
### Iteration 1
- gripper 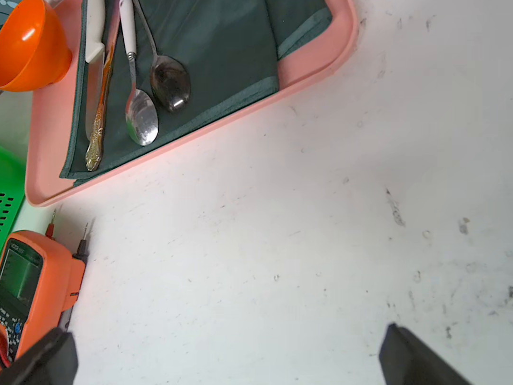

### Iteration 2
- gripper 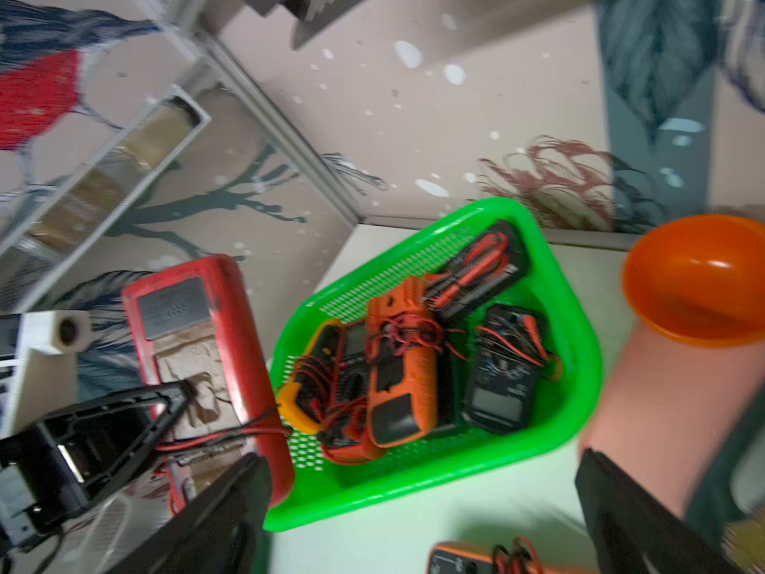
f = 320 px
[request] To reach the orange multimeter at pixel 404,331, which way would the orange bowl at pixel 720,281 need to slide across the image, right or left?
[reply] left
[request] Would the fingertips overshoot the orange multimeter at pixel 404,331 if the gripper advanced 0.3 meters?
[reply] yes
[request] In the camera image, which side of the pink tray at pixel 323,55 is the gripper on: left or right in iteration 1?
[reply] left
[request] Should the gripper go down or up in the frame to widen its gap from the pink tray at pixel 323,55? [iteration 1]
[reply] down
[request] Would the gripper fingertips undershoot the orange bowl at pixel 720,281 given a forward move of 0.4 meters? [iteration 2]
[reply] no
